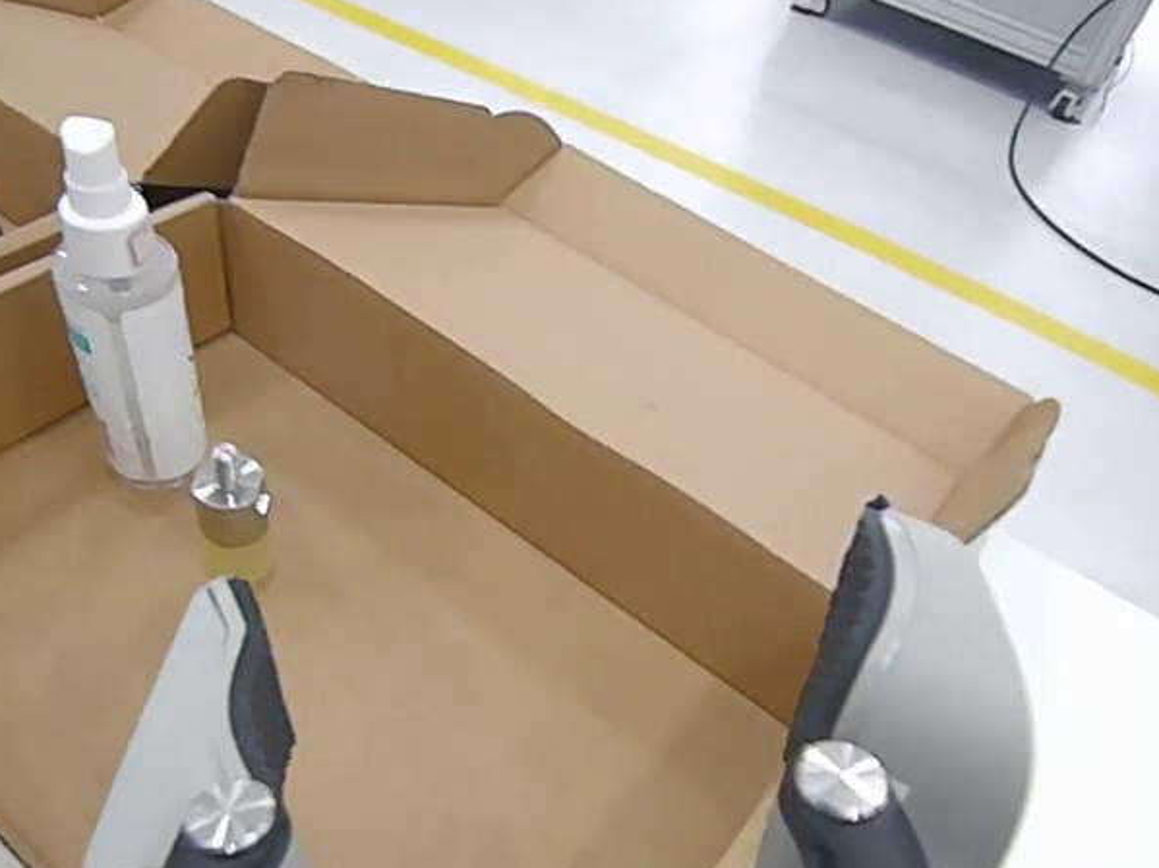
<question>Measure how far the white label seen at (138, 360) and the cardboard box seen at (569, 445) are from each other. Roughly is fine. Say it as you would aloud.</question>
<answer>six inches</answer>
